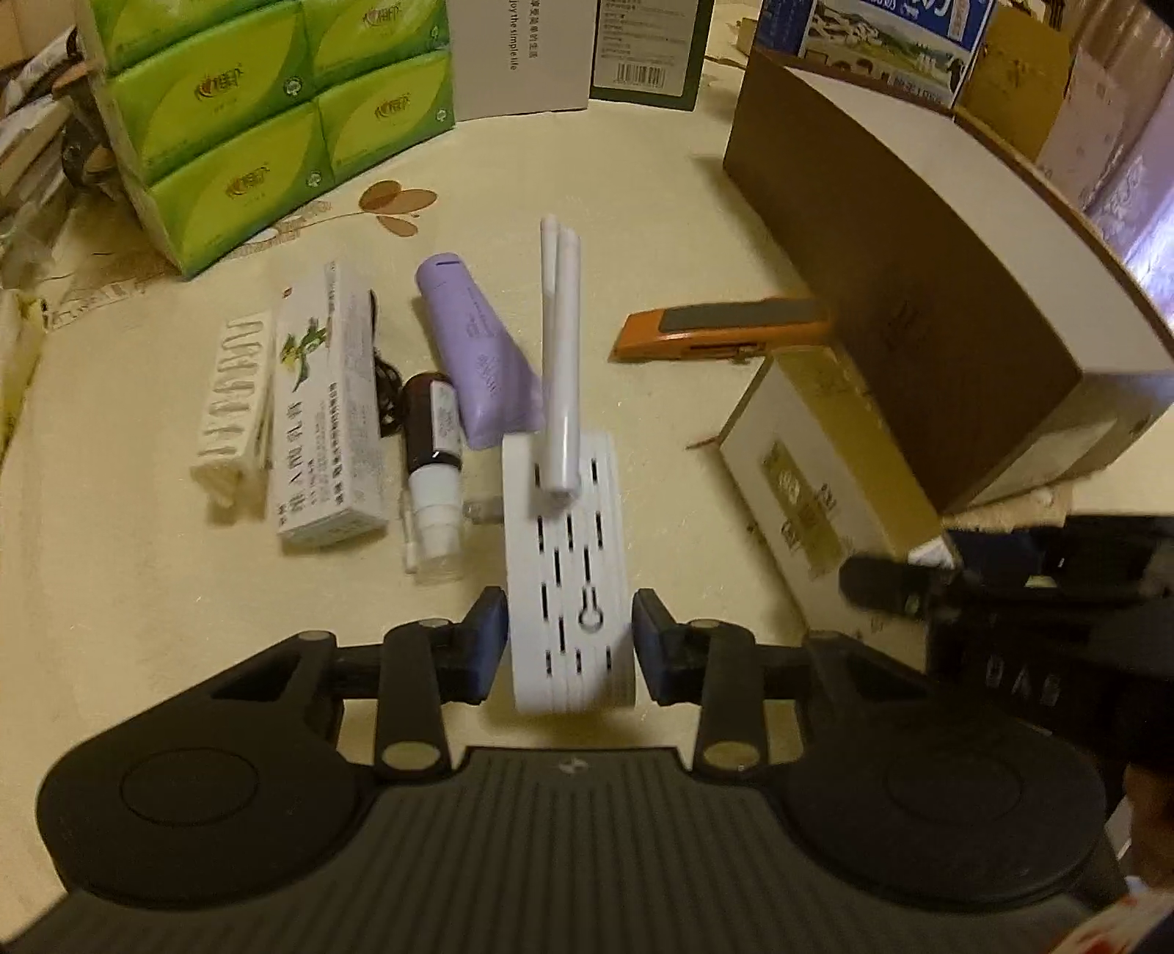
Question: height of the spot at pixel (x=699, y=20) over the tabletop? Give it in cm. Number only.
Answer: 10.7

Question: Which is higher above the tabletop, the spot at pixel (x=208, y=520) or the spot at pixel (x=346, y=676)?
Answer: spot at pixel (x=346, y=676)

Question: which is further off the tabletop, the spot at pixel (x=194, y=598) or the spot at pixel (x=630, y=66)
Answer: spot at pixel (x=630, y=66)

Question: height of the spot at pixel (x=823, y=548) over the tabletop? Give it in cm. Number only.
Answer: 3.6

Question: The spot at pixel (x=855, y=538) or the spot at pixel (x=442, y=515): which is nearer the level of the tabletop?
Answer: spot at pixel (x=442, y=515)

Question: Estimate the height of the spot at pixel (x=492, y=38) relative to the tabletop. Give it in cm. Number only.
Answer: 8.3

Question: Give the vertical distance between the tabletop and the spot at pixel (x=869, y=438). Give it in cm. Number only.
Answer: 6.5

